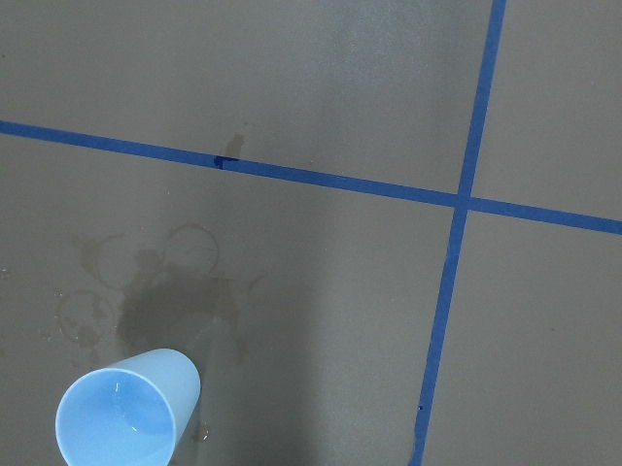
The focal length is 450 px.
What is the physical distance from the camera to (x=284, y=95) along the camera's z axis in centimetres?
34.6

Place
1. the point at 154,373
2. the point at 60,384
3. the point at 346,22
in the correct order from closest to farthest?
the point at 154,373 → the point at 346,22 → the point at 60,384

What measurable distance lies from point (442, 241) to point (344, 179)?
8.9 cm

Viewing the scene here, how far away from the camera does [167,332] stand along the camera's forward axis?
35.7 centimetres

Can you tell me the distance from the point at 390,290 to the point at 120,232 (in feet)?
0.712

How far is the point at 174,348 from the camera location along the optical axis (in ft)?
1.171

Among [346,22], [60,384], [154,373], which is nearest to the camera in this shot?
[154,373]

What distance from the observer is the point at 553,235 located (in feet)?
1.109

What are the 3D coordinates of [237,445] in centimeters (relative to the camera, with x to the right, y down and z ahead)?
(-5.9, 17.1, 35.7)

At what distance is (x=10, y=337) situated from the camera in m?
0.365

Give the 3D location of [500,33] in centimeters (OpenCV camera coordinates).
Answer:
(14.1, -14.9, 33.5)

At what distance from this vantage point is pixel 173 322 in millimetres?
356

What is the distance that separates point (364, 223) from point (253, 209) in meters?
0.088

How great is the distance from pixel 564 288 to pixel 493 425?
11.8 cm

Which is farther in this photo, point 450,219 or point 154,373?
point 450,219

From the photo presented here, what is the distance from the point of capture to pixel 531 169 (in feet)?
1.107

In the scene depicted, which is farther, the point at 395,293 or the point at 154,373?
the point at 395,293

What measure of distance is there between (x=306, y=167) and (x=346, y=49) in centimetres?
9.4

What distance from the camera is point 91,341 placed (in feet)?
1.185

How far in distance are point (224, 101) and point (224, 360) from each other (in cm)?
20.4

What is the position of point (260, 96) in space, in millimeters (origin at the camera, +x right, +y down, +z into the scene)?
(-39, -104, 347)

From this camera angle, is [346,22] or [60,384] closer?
[346,22]

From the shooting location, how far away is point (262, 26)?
13.59 inches
